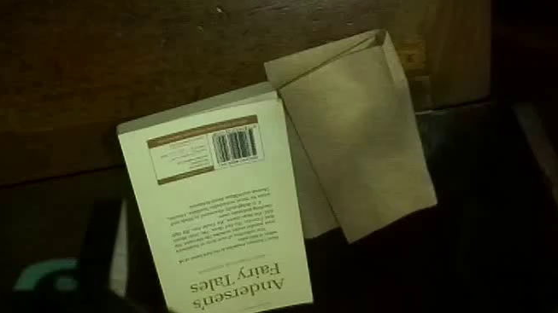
Estimate the real-world distance between the surface at (155, 53) and the surface at (367, 225).
(A) 25.0 cm
(B) 54.5 cm
Answer: A
In terms of distance to the camera, which is greater: the surface at (422, 53) or the surface at (155, 53)?
(A) the surface at (155, 53)
(B) the surface at (422, 53)
Answer: B
Checking: how far is the surface at (422, 53) from the surface at (172, 156)?
(A) 37.8 cm
(B) 22.5 cm
(C) 13.4 cm
(D) 63.5 cm
Answer: B
What is the depth value of the surface at (123, 44)?
(A) 91.9 cm
(B) 45.8 cm
Answer: B
